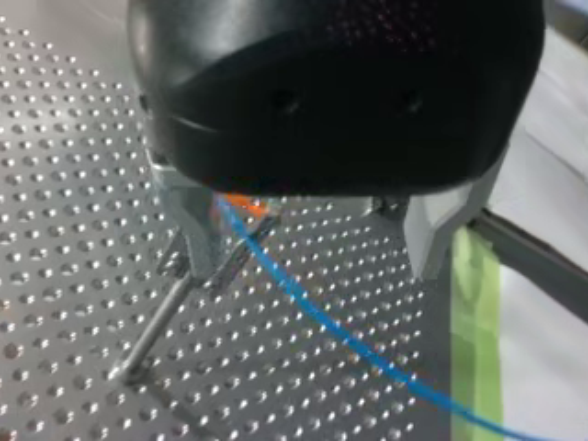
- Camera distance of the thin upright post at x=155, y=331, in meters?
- 0.281 meters.
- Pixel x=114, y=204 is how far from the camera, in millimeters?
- 382 millimeters.
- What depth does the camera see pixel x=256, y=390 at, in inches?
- 13.7 inches.
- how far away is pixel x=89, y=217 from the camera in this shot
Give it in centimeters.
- 36.4 centimeters.
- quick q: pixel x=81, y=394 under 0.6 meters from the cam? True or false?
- True.
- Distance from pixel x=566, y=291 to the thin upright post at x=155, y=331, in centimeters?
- 47.7 centimeters.
